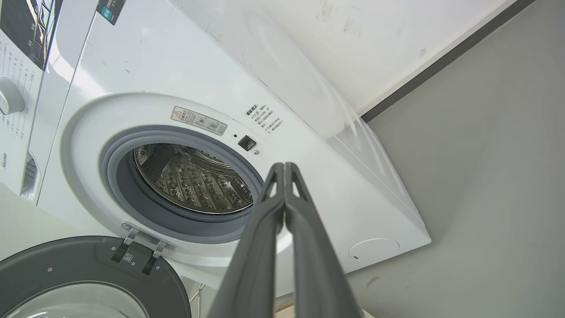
Between the spot at (307, 66) and the spot at (148, 119), the one closer to the camera is the spot at (148, 119).
Between the spot at (456, 259) and the spot at (170, 210), the one closer to the camera is the spot at (456, 259).
Between the spot at (502, 92) and the spot at (117, 87), the one closer to the camera is the spot at (117, 87).
From where the picture was taken, the spot at (387, 77) is about eighty-five centimetres away.
